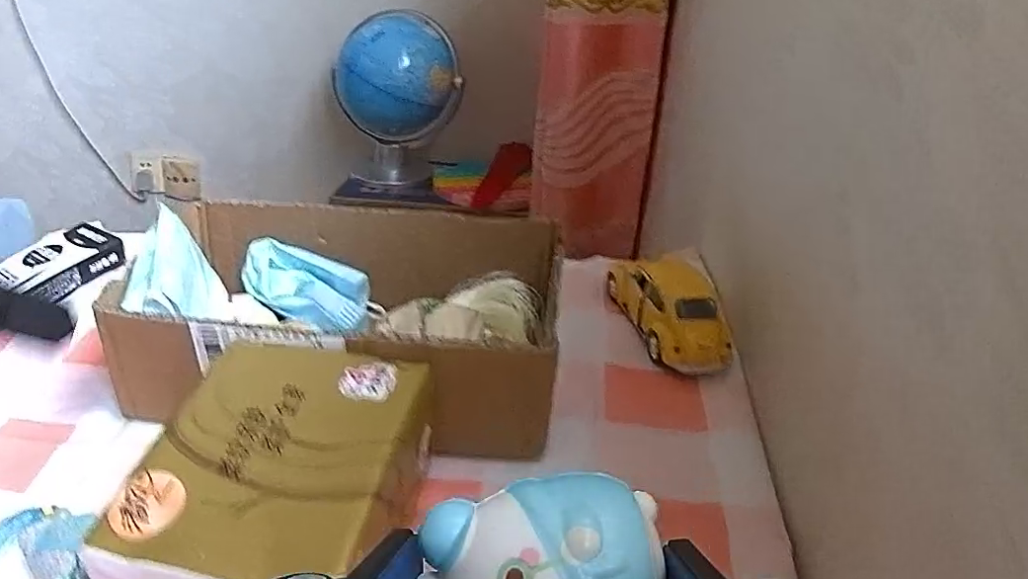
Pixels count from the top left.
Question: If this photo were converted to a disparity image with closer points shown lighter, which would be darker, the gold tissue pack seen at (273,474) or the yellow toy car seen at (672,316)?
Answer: the yellow toy car

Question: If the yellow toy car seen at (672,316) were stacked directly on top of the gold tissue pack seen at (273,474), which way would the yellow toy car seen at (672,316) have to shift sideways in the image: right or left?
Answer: left

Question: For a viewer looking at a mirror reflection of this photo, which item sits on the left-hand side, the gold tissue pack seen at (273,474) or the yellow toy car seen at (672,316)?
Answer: the yellow toy car

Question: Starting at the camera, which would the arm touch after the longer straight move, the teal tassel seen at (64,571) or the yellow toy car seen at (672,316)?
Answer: the yellow toy car

